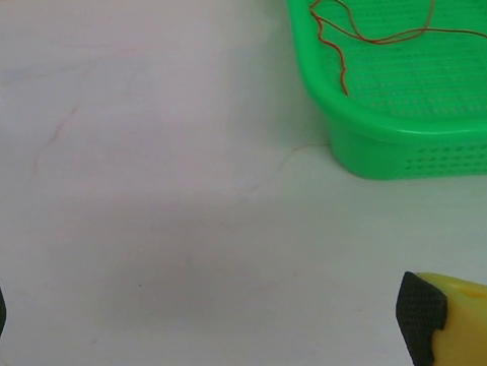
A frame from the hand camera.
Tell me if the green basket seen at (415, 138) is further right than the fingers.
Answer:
yes
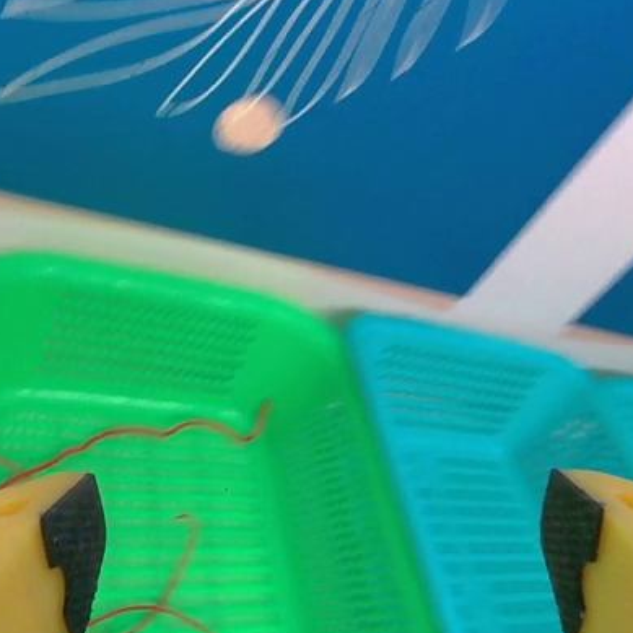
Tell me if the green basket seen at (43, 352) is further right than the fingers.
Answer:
no
